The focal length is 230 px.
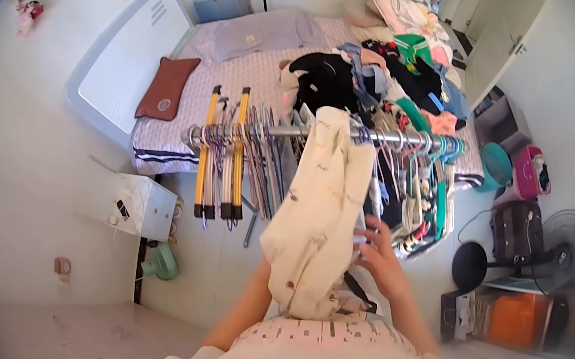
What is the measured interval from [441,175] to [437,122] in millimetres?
598

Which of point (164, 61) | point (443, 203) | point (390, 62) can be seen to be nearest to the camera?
point (443, 203)

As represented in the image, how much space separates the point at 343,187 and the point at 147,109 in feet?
3.92

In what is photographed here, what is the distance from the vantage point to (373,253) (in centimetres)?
33.3

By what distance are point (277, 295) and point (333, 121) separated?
372 mm

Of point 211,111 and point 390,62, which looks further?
point 390,62

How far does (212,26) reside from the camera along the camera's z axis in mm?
1307

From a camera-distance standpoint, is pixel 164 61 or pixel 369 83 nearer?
pixel 369 83

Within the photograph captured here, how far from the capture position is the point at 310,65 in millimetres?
925

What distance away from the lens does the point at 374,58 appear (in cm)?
89.9

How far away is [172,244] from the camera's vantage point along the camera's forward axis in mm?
1348

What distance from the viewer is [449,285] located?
1030mm

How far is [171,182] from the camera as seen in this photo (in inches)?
58.87

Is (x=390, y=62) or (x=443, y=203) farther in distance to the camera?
(x=390, y=62)

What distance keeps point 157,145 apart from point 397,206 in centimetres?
110.6

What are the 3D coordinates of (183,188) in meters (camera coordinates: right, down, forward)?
(-0.669, 0.054, 1.366)

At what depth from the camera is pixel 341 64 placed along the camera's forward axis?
0.92 metres

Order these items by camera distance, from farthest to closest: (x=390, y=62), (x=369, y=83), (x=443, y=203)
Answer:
(x=390, y=62), (x=369, y=83), (x=443, y=203)

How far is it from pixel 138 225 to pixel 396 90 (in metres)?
1.43

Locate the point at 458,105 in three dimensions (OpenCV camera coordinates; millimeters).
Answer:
(933, -422, 960)

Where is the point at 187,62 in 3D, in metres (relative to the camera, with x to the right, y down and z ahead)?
(-0.615, -0.721, 1.183)

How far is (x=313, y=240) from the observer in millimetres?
290

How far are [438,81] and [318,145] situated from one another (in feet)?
3.24
